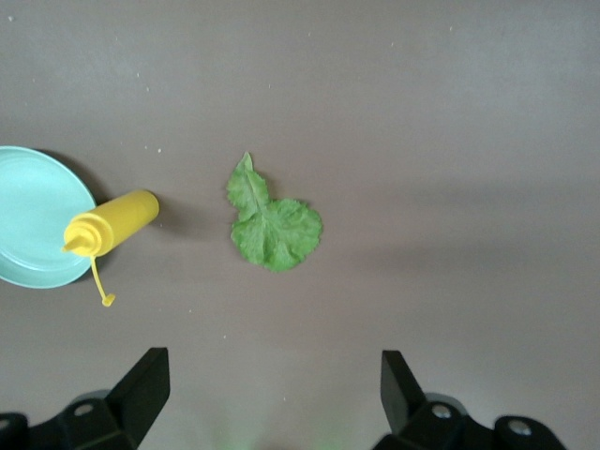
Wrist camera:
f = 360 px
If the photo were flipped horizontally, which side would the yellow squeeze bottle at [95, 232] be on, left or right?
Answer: right
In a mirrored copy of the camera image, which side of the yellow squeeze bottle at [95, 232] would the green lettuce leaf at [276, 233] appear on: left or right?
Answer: left
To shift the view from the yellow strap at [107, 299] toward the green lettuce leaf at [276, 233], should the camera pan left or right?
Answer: right
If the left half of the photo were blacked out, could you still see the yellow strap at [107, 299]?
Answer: no
